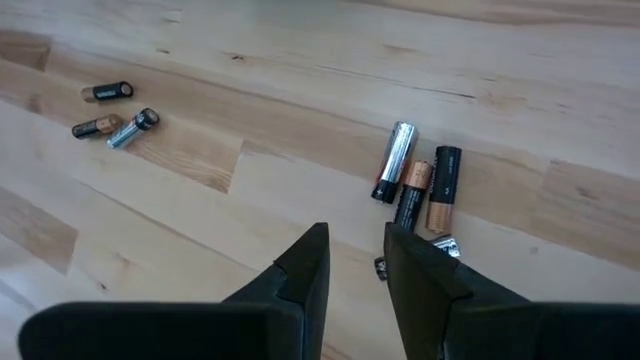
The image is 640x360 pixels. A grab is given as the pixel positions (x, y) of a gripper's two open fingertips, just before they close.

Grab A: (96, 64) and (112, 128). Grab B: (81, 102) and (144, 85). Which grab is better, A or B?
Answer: B

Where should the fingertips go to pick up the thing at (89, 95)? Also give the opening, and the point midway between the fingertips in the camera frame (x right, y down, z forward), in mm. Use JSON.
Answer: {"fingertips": [[78, 95], [146, 93]], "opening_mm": 89, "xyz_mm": [-194, -81, 295]}

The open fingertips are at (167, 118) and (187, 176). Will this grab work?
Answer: No

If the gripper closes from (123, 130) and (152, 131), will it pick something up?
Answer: No

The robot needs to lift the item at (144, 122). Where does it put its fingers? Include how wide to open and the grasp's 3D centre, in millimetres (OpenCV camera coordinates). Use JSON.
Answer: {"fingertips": [[131, 114], [143, 148]], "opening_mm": 34, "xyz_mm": [-161, -45, 280]}

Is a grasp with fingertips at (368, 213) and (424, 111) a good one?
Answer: Yes

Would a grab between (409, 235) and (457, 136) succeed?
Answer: Yes

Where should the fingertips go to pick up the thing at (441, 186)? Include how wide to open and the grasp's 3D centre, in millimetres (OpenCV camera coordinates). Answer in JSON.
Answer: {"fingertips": [[398, 237], [458, 129]], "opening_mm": 73, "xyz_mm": [62, 0, 194]}

